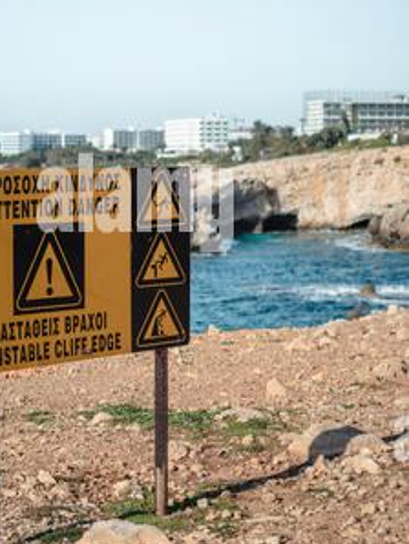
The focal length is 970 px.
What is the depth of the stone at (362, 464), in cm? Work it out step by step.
Edge pixels: (348, 463), (379, 465)
Physical size ≈ 28.8 cm
Size in the image = √((379 − 348)² + (465 − 463)²) = 31 px
Depth = focal length × physical size ÷ size in the image = 970 × 28.8 ÷ 31 = 901.2 cm
